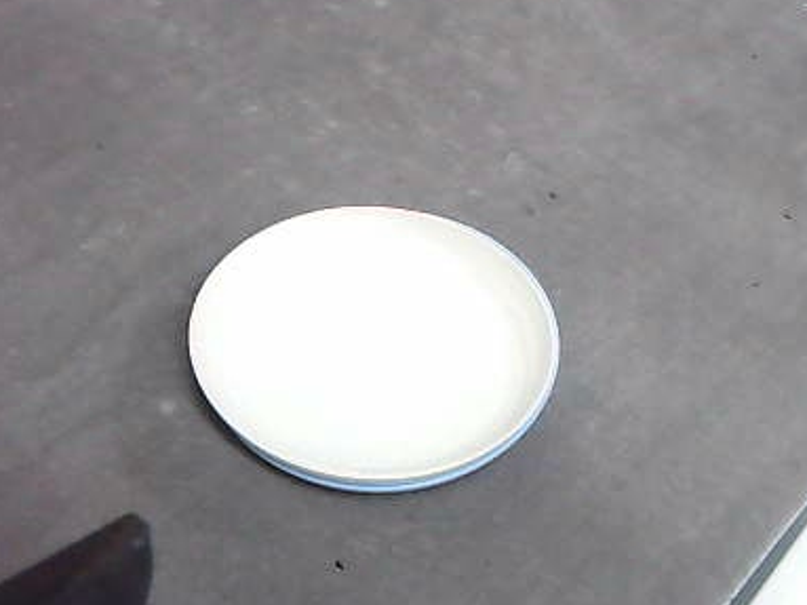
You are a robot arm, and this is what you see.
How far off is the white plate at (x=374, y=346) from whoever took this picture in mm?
563 millimeters
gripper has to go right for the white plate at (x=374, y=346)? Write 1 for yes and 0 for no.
0
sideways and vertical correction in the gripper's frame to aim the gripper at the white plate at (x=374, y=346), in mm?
left by 81 millimeters, down by 148 millimeters
